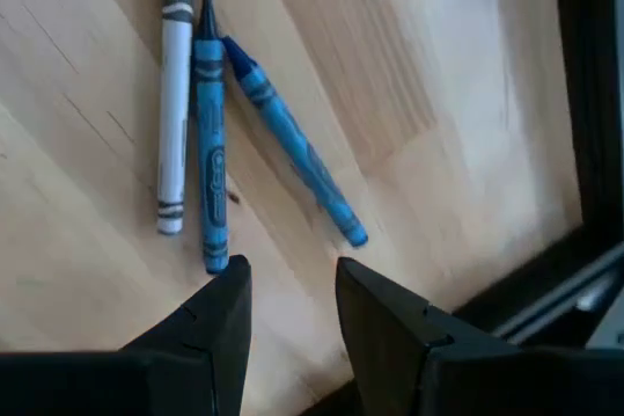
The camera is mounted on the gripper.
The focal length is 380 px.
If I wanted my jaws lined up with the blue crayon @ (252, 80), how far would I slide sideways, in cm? For the fingers to line up with the blue crayon @ (252, 80), the hand should shift 1.4cm to the left.
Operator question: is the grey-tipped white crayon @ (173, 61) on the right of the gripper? no
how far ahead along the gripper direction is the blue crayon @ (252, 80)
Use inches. The fingertips would draw level with the blue crayon @ (252, 80) after a forward move of 1.2in.
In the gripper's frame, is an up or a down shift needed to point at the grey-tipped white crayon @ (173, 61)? To aim directly at the grey-tipped white crayon @ (173, 61), the end effector must shift, in its own frame, up.
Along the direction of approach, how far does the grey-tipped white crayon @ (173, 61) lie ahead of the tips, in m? To be level with the grey-tipped white crayon @ (173, 61), the gripper must still advance 0.021m.
